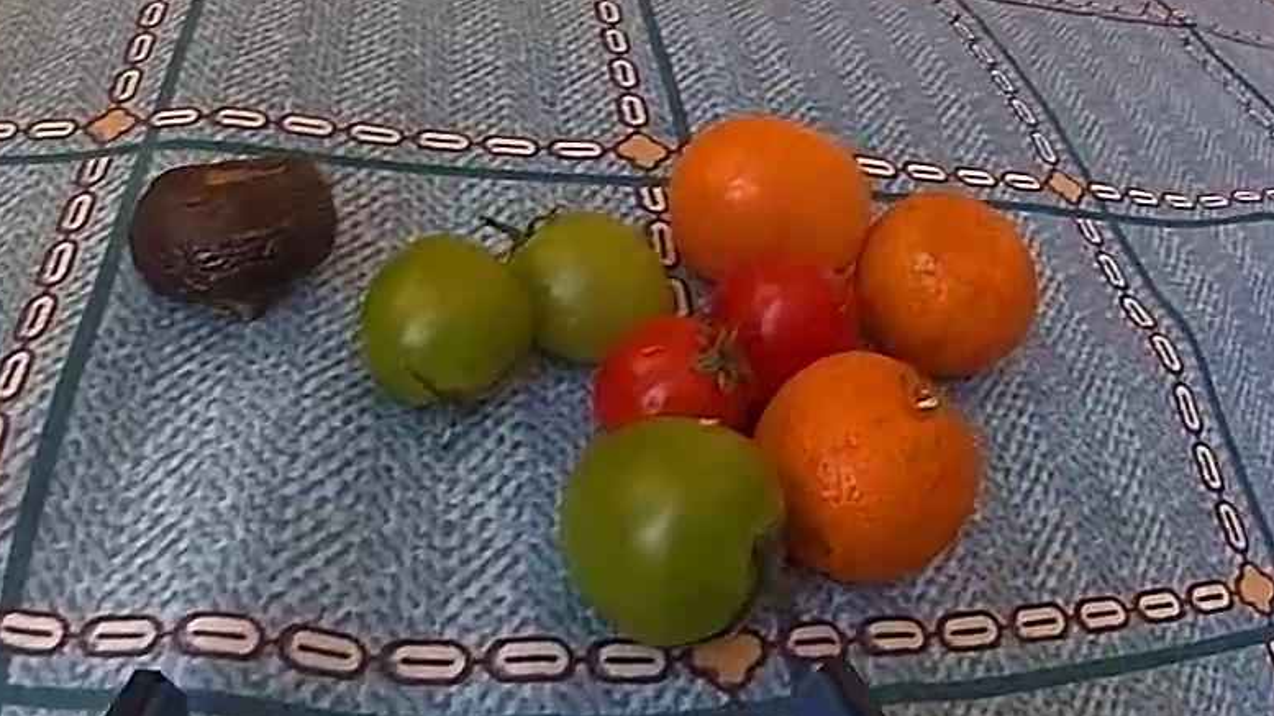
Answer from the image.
<question>With image rows numbered from the top starting at zero, is the row number of the green fruit at column 669, row 513 larger than that of the big green tomato at column 597, row 277?</question>
<answer>yes</answer>
<question>Ranking the objects by how close they appear to the image's bottom edge, closest first, does the green fruit at column 669, row 513 rank above the big green tomato at column 597, row 277?</question>
<answer>yes</answer>
